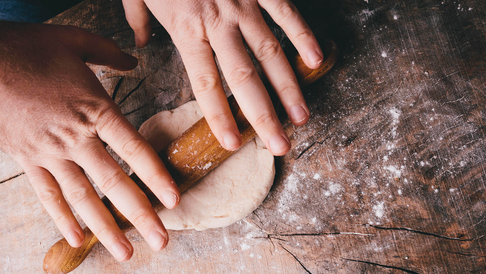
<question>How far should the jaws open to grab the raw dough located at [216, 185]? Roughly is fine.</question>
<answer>Just about 4 in.</answer>
